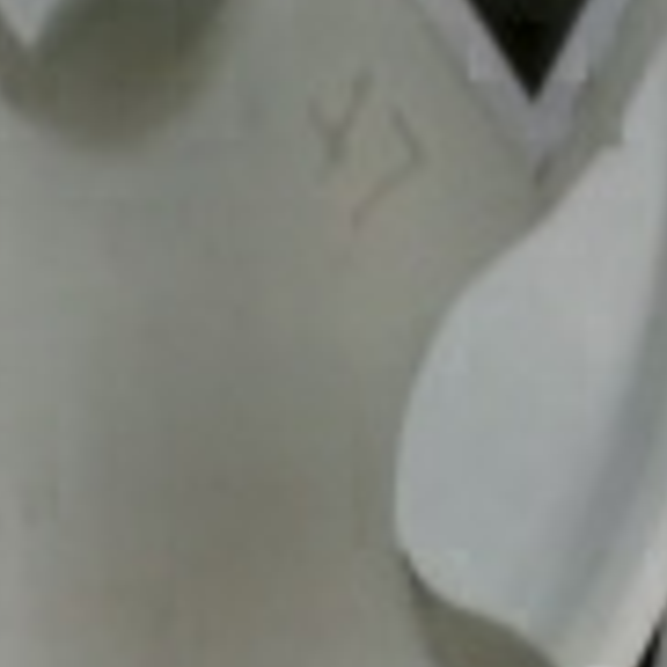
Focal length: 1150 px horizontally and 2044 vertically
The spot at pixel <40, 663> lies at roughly 9.1 cm from the camera.
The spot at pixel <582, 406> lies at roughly 21.7 cm from the camera.
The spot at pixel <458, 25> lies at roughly 8.6 cm from the camera.
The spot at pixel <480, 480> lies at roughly 21.8 cm from the camera.
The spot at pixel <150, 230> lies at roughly 8.6 cm from the camera.
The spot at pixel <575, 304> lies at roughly 21.4 cm from the camera.
